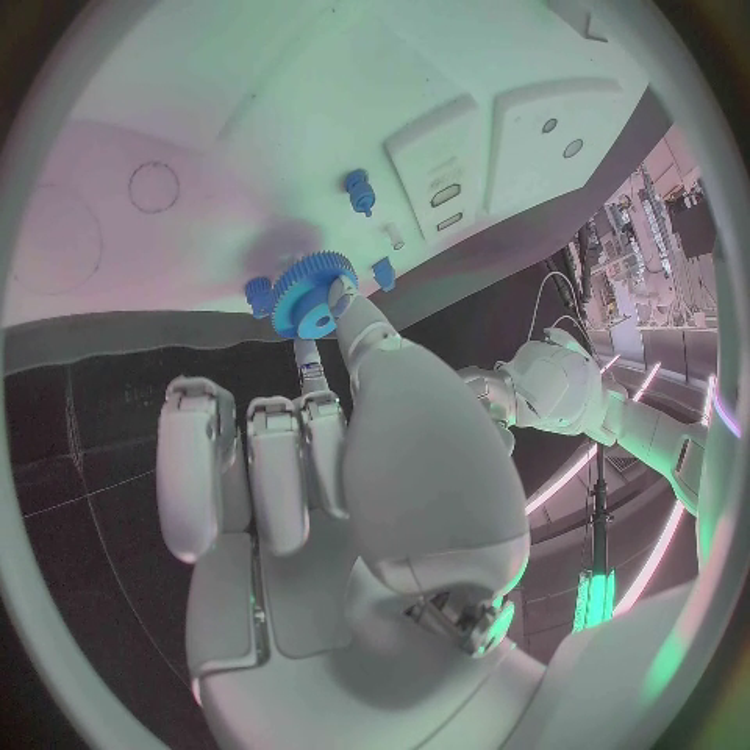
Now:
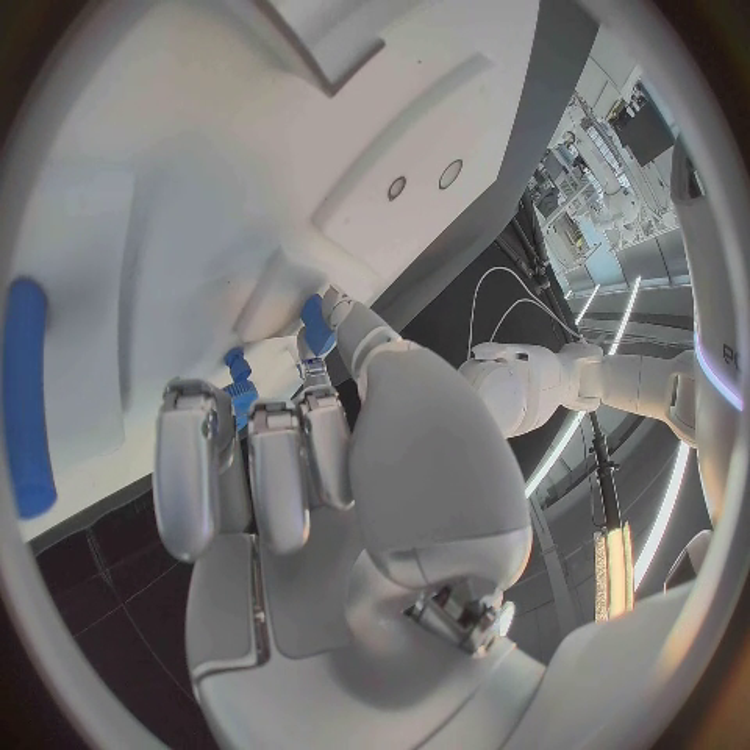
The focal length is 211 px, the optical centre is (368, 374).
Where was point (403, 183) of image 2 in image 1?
[553, 127]
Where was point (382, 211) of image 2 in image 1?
[532, 137]
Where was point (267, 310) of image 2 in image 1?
[428, 143]
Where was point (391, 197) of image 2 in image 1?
[542, 131]
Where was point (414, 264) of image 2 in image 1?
[500, 226]
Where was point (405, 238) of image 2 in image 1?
[521, 183]
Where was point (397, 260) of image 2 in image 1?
[503, 203]
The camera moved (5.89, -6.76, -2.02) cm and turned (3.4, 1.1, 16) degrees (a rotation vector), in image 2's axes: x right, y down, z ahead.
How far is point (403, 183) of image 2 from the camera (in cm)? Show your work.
In image 1: (553, 127)
Lens distortion: too large to triangulate
Depth by eye ≈ 9.6 cm
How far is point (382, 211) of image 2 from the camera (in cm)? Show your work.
In image 1: (532, 137)
Lens distortion: too large to triangulate
Depth by eye ≈ 10.7 cm
